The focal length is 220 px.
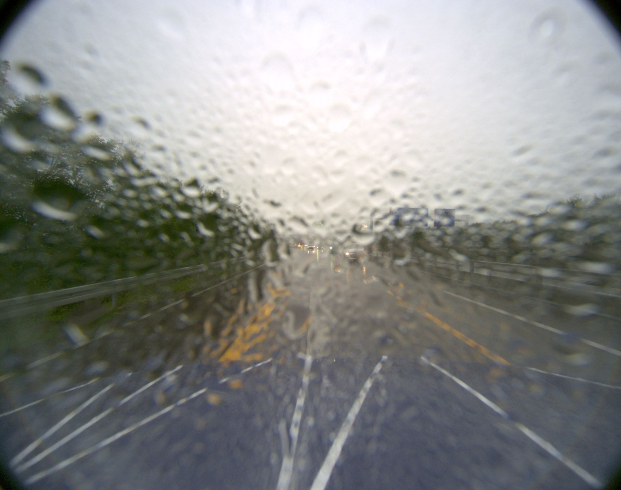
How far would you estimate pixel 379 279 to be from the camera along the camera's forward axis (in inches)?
378

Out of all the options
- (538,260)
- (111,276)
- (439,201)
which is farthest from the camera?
(439,201)

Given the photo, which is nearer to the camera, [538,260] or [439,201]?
[538,260]

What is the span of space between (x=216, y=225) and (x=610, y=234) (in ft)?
155

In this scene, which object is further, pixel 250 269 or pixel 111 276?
pixel 250 269

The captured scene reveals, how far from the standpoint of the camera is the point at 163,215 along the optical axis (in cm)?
1277

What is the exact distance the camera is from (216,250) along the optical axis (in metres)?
19.0

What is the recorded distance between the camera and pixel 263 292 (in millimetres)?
7879

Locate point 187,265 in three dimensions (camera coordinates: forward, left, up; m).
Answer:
(14.77, 8.40, -1.24)

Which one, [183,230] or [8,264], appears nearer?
[8,264]

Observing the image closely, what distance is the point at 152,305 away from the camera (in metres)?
6.40

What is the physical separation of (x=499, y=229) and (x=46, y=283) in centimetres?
6081

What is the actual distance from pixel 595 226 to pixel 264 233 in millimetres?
50798

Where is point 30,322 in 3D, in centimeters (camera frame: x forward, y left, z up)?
(376, 484, -129)

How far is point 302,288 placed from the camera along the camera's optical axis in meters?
8.30

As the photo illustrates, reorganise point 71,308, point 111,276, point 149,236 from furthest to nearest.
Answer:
point 149,236 > point 111,276 > point 71,308

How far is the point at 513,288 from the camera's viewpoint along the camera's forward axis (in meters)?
5.90

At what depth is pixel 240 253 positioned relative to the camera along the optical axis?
25.9 metres

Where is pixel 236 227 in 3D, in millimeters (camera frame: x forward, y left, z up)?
(24808, 8571, 2249)

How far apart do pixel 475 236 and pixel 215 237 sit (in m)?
55.3

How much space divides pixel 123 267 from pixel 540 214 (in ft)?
183

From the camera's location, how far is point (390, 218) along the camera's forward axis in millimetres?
50777

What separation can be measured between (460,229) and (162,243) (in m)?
65.2
